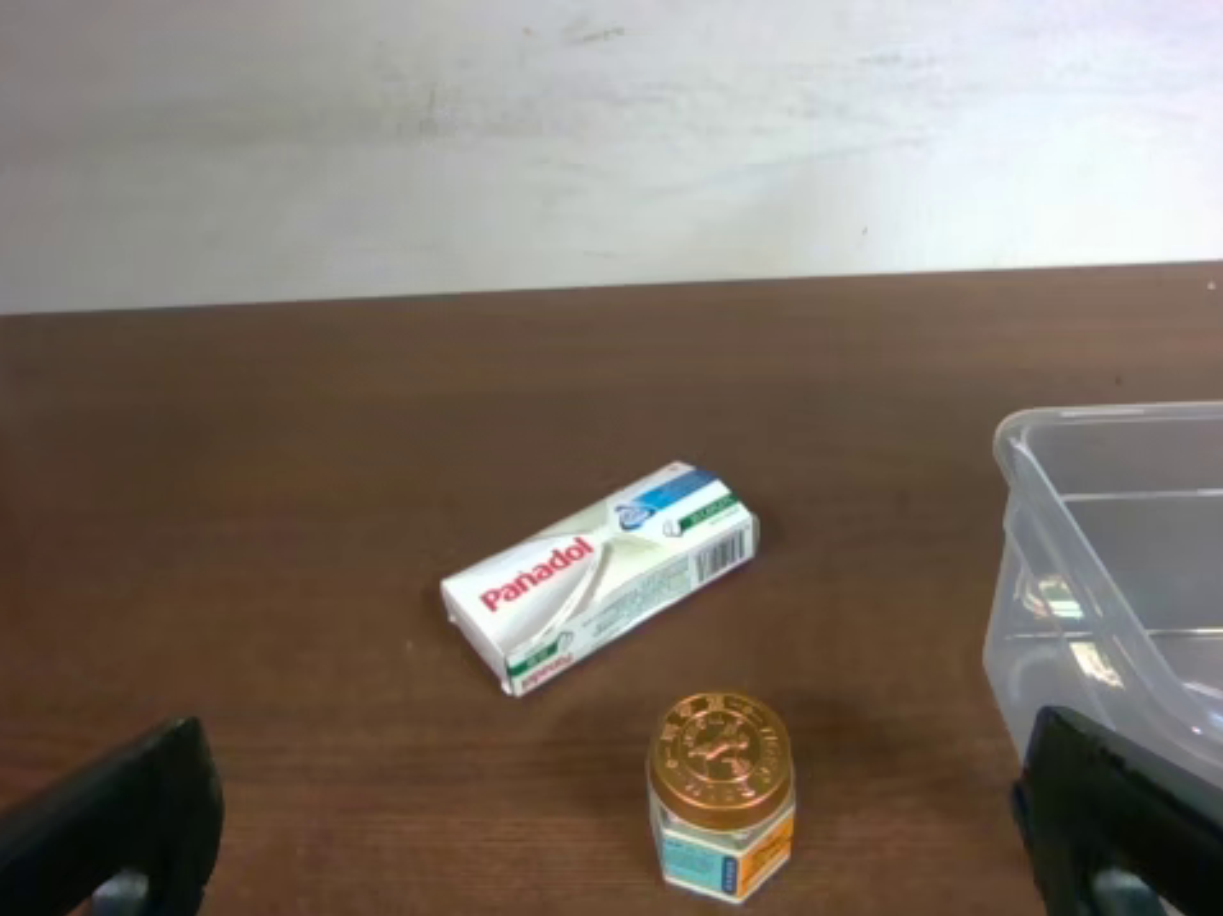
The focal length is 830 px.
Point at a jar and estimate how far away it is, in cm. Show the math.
Position in the image: (717, 753)
Edge pixels: (651, 798), (794, 798)
Size in the image = 794 - 651 = 143 px
Real size ~ 3.8 cm
Distance from the camera = focal length * real size / size in the image = 830 * 3.8 / 143 = 22.1 cm
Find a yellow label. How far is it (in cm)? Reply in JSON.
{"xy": [768, 853], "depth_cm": 23.3}
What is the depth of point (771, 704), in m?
0.300
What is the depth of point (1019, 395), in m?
0.464
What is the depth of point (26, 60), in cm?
54.4
